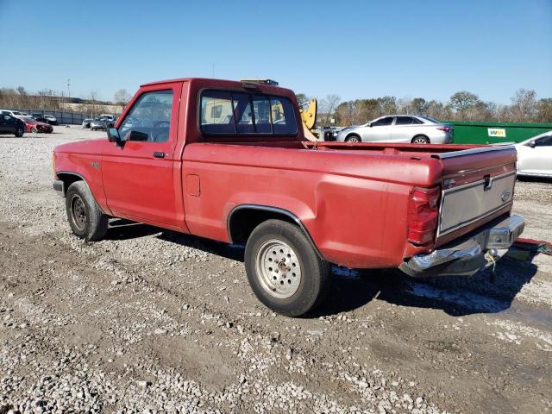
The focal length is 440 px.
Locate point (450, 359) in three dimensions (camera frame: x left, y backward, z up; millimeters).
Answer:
(-1232, -3080, -1074)

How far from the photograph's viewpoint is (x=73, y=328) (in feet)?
11.4

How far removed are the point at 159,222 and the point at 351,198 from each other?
2.36 meters

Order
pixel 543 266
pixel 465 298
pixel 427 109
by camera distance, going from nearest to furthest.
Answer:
pixel 465 298 → pixel 543 266 → pixel 427 109

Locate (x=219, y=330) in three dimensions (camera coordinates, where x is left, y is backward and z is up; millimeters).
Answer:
(448, -3461, -981)

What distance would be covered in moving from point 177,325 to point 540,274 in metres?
3.81

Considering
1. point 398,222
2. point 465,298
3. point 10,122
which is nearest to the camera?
point 398,222

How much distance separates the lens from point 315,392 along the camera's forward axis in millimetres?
2711

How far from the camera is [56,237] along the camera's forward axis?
5.94 metres

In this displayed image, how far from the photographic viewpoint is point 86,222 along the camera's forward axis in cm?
566

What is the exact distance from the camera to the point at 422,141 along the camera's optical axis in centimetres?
1747

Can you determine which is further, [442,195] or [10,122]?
[10,122]

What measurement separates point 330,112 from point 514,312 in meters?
49.9

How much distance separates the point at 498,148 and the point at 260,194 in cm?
213

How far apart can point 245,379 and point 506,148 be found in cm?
305

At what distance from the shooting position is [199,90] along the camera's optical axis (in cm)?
432

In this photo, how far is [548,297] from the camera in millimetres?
4098

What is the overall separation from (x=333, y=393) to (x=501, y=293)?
238 centimetres

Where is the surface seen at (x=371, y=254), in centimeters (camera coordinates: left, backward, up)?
(-67, -306, -33)

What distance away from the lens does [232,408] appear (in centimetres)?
256

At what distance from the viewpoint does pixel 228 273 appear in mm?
4695

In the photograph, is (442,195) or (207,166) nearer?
(442,195)

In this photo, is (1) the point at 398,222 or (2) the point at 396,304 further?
(2) the point at 396,304
